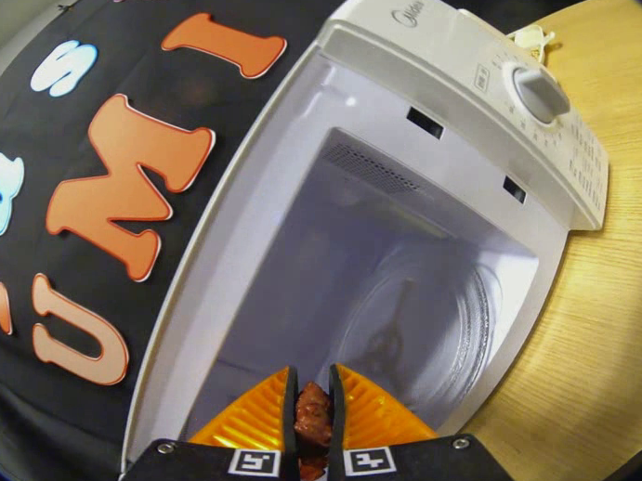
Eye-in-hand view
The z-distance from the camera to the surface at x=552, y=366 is 17 centimeters.
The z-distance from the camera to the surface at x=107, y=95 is 46 centimeters.
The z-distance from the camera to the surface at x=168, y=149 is 51 centimeters.
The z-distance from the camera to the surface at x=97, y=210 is 49 centimeters.
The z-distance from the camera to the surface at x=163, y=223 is 53 centimeters.
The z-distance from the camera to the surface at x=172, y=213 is 53 centimeters.
